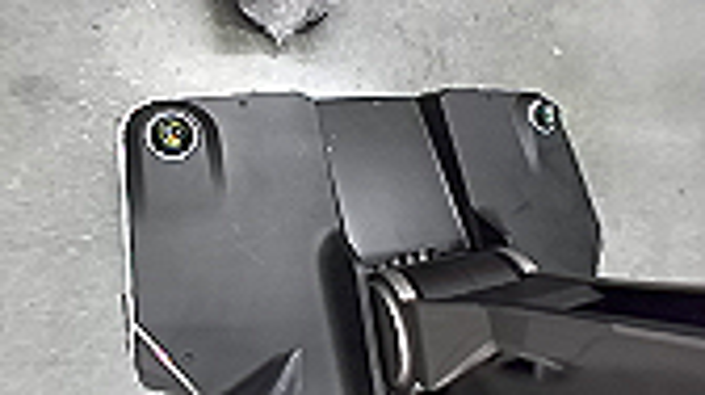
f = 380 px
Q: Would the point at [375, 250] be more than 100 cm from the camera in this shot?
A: no
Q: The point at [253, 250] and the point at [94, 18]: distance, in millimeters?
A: around 585 mm
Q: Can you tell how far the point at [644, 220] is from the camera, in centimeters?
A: around 109.2 cm
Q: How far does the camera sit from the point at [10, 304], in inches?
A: around 23.4 in
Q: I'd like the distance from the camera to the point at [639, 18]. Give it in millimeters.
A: around 1222 mm
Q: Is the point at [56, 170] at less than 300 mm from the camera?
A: no
